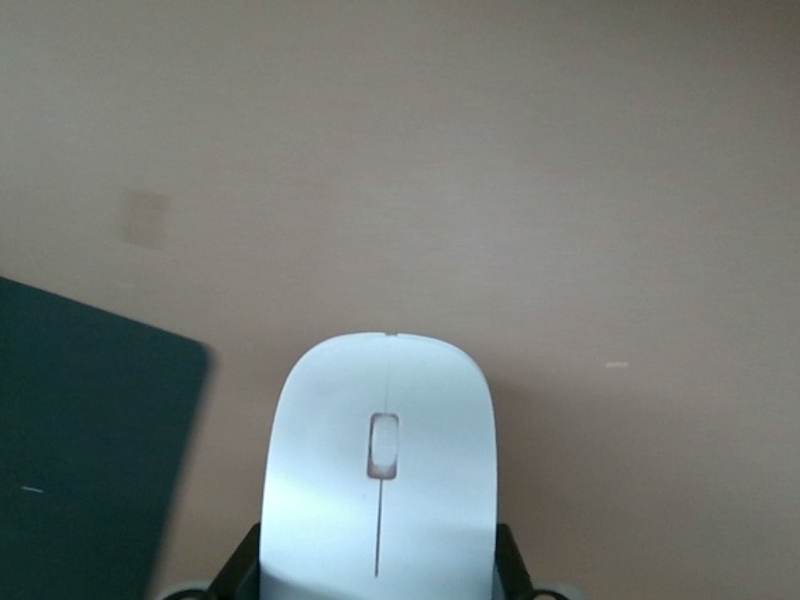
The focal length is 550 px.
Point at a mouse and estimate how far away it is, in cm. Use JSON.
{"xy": [379, 492], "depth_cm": 13.0}
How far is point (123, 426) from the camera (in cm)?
30.8
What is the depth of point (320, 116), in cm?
28.6
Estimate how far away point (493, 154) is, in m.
0.28
